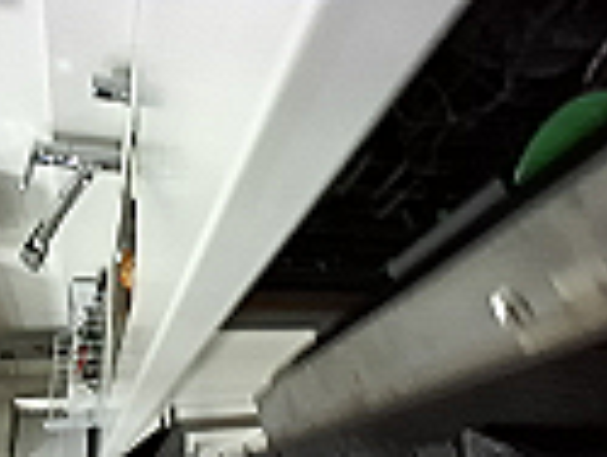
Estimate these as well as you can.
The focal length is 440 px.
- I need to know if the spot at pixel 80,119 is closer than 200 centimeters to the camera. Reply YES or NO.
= YES
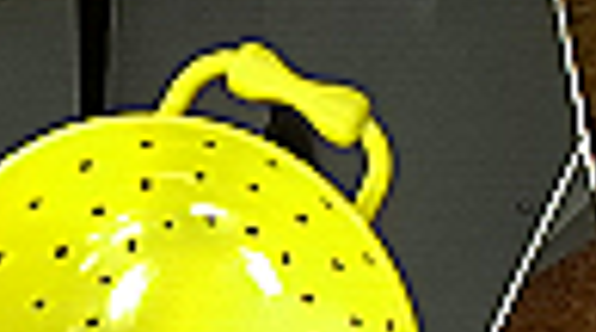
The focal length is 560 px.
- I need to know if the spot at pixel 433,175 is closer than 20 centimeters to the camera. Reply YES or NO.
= NO
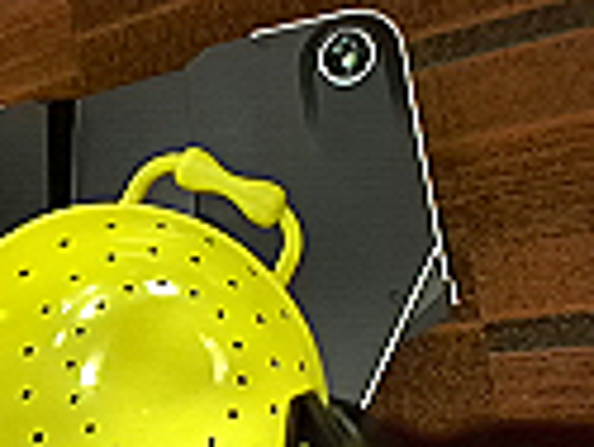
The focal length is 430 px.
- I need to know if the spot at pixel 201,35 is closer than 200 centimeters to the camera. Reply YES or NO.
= YES
